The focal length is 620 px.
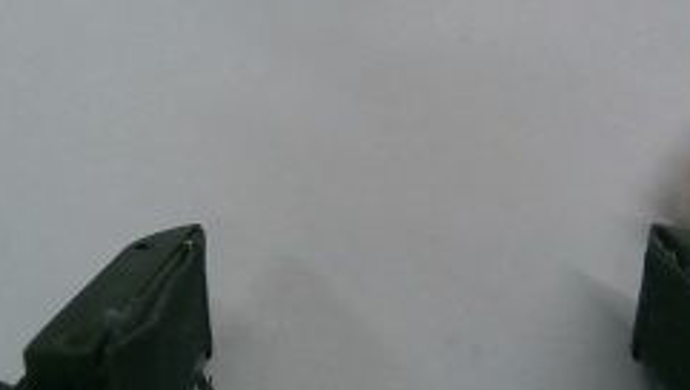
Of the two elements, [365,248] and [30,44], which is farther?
[30,44]

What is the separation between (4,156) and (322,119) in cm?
6.6

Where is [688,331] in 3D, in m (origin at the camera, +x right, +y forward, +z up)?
(0.043, 0.076, -0.017)

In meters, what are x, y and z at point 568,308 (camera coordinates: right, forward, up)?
(0.040, 0.109, -0.020)

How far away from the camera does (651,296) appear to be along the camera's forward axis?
8.5 centimetres

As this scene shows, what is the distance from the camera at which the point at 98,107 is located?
0.451 feet

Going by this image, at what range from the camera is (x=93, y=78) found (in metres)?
0.142

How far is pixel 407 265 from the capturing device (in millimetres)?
114

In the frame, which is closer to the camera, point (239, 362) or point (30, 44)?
point (239, 362)

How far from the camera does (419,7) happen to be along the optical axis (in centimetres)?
15.0

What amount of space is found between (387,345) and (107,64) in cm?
9.1

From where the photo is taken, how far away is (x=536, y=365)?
103 mm

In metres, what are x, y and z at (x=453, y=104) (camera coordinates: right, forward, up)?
(0.023, 0.134, 0.019)

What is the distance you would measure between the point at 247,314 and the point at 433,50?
7.3 cm

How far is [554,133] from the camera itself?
0.129 metres

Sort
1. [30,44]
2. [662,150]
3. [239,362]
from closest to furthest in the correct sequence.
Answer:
[239,362]
[662,150]
[30,44]

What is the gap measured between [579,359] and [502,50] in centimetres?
7.2

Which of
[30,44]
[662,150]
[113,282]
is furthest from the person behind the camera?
[30,44]

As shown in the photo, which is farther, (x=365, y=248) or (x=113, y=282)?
(x=365, y=248)

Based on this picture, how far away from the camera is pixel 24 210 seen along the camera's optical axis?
124mm

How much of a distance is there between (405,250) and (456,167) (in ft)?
0.071

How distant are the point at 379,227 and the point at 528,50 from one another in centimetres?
5.7

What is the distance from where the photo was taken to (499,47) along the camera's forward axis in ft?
0.468
